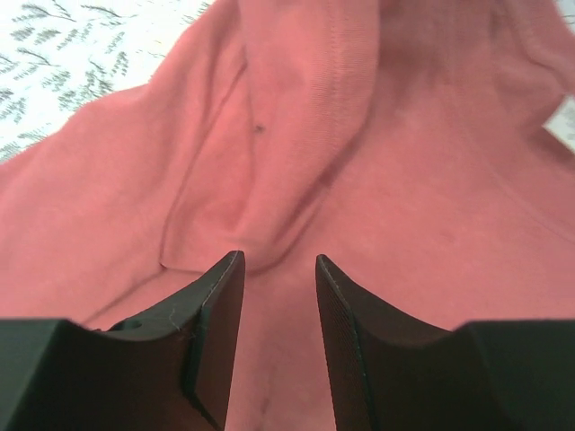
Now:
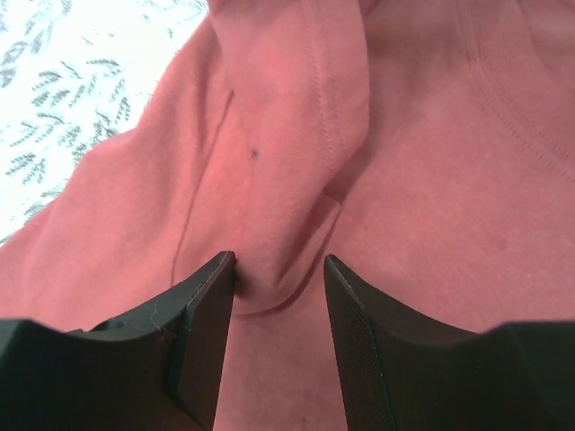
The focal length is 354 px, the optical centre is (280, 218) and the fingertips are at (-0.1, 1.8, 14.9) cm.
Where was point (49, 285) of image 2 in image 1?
[26, 229]
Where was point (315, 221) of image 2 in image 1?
[307, 200]
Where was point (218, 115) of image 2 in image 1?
[225, 88]
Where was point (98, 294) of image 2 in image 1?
[82, 242]
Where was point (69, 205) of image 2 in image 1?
[60, 151]
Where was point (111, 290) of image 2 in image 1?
[98, 240]
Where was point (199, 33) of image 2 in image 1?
[219, 7]
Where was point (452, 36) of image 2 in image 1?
[437, 60]
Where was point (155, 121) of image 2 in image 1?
[168, 85]
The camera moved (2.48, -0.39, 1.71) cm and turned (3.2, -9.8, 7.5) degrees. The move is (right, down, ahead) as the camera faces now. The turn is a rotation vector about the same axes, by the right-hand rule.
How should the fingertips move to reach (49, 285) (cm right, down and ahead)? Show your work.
Match in image 1: (26, 229)
Lens distortion: small
With the camera's turn undone = (26, 229) rotated by (-3.2, 9.8, -7.5) degrees = (112, 273)
Disparity in x = 112 - 49 = 63 px
Pixels from centre = 112 - 280 = -168 px
Depth = (focal length · move right - pixels from centre · move ahead) / disparity = (354 · 2.48 - (-168) · 1.71) / 63 = (877.92 - (-287.28)) / 63 = 1165.2 / 63 = 18.5 cm
Right of the camera ≈ -12.3 cm
Down from the camera ≈ 3.5 cm
Offset = (right, down, depth) - fingertips = (-12.3, 3.5, 18.5) - (-0.1, 1.8, 14.9) = (-12.2, 1.7, 3.6) cm
Would the fingertips close on that exact spot? no
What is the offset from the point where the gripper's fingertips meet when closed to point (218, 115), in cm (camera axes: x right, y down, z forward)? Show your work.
Match in image 1: (225, 88)
Lens distortion: small
With the camera's turn undone = (225, 88) rotated by (-3.2, 9.8, -7.5) degrees = (272, 116)
Disparity in x = 272 - 218 = 54 px
Pixels from centre = 272 - 280 = -8 px
Depth = (focal length · move right - pixels from centre · move ahead) / disparity = (354 · 2.48 - (-8) · 1.71) / 54 = (877.92 - (-13.68)) / 54 = 891.6 / 54 = 16.5 cm
Right of the camera = (x - centre x) · depth / focal length = (218 - 280) · 16.5 / 354 = -2.9 cm
Down from the camera = (y - centre y) · depth / focal length = (115 - 218) · 16.5 / 354 = -4.8 cm
Offset = (right, down, depth) - fingertips = (-2.9, -4.8, 16.5) - (-0.1, 1.8, 14.9) = (-2.8, -6.6, 1.6) cm
Would the fingertips close on that exact spot? no
